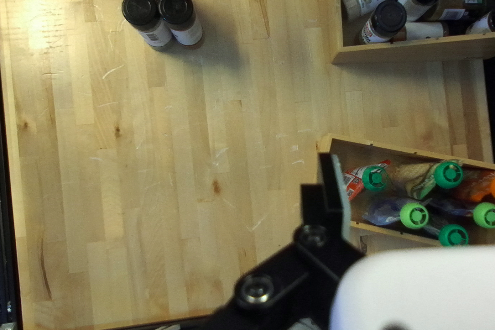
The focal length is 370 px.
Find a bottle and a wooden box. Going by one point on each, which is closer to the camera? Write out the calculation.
Bottle: at (140, 7), depth: about 47.9 cm
Wooden box: at (377, 53), depth: about 56.5 cm
Depths: 47.9 < 56.5
Answer: bottle
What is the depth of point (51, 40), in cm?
57.3
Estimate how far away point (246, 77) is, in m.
0.60
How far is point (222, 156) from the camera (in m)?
0.59
